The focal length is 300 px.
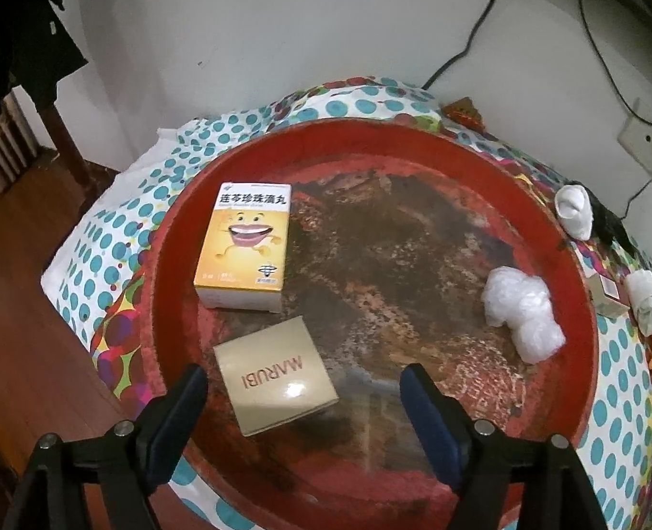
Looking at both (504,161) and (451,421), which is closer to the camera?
(451,421)

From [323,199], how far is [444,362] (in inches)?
6.09

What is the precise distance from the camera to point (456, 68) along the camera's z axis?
0.315 m

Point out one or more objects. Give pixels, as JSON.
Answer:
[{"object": "red tray", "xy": [588, 309]}]

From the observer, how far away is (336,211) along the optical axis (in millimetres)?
233

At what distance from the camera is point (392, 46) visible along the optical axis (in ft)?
1.085

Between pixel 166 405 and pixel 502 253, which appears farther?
pixel 502 253

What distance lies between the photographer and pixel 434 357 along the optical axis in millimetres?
173

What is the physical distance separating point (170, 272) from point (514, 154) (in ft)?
1.414

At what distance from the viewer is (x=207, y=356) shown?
0.527 ft

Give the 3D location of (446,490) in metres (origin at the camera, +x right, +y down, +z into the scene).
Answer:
(0.074, 0.128, 0.125)

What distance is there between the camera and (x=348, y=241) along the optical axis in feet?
0.713

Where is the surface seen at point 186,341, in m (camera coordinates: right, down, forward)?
(-0.085, 0.046, 0.162)

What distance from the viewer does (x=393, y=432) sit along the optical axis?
5.71 inches

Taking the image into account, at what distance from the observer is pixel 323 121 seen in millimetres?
247

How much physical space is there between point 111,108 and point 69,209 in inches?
15.26

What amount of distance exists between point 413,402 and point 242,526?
0.391ft

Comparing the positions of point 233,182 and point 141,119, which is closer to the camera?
point 233,182
